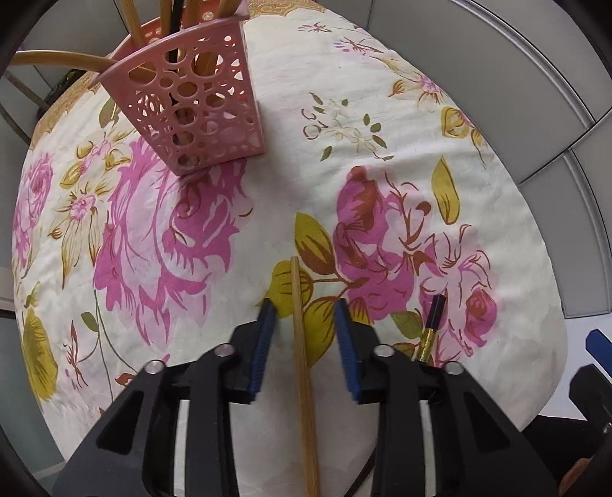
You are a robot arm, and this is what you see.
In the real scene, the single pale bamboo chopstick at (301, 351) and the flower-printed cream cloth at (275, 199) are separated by 9.0 cm, point to point.
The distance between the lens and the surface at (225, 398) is 6.1 cm.
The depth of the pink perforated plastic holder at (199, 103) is 9.3 cm.
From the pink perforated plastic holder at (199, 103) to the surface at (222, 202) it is 6.5 cm.
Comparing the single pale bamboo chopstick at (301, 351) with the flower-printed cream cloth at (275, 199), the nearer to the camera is the single pale bamboo chopstick.
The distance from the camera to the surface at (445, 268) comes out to 13.2 cm.
